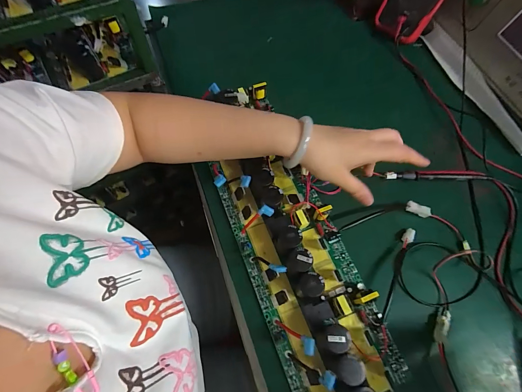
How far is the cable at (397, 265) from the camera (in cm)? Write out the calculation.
Edge pixels: (412, 228), (380, 319)
Real size ≈ 13.2 cm
Size in the image = sqrt((412 - 380)^2 + (319 - 228)^2) = 96 px
Focal length ≈ 280 px
Depth = focal length * real size / size in the image = 280 * 13.2 / 96 = 38.5 cm
